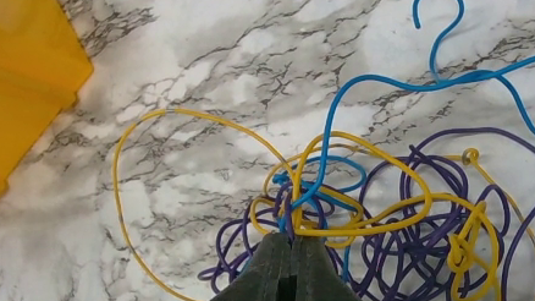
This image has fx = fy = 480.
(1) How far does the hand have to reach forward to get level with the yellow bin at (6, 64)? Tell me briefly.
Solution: Around 5.7 in forward.
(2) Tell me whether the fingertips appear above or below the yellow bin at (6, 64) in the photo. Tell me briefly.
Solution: In the photo, the fingertips are below the yellow bin at (6, 64).
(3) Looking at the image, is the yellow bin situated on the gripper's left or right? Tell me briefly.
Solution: Looks like left.
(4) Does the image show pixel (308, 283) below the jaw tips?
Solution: Yes.
